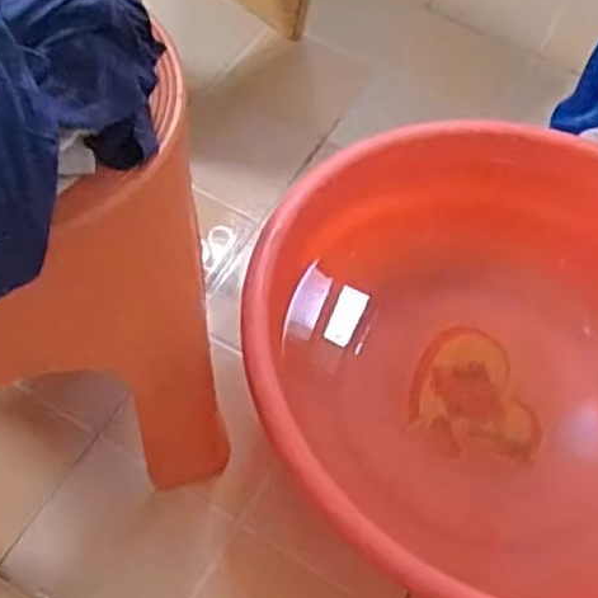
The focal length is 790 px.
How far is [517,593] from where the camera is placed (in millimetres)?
661

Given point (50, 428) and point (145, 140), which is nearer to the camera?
point (145, 140)

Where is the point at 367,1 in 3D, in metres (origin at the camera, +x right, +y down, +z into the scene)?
(0.082, -0.384, 1.123)

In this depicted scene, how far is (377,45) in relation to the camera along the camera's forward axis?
43.10 inches

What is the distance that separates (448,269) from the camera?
0.802m

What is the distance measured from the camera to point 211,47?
1.001m

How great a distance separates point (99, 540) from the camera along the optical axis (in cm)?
64.1

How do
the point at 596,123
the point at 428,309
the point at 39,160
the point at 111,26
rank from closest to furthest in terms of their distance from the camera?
the point at 39,160 < the point at 111,26 < the point at 428,309 < the point at 596,123

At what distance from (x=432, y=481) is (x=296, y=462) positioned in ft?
0.609

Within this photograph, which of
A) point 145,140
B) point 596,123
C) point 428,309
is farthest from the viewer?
point 596,123

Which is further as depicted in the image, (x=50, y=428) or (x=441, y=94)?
(x=441, y=94)

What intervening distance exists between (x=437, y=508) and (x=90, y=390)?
0.317 metres

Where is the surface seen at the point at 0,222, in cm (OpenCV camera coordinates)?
(-13.7, -3.5, 35.3)

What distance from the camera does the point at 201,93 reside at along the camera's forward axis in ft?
3.214

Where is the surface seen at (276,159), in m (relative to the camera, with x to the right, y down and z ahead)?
(-0.032, -0.164, 0.984)

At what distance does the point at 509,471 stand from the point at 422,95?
0.511 meters

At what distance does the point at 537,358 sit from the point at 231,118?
45.8 centimetres

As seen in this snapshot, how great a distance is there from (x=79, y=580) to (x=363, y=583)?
0.788 ft

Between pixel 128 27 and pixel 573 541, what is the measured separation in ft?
1.751

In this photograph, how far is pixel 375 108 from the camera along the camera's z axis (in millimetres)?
994

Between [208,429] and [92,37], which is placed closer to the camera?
[92,37]

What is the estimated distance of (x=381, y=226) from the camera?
2.527 feet

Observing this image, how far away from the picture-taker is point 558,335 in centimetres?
78.0
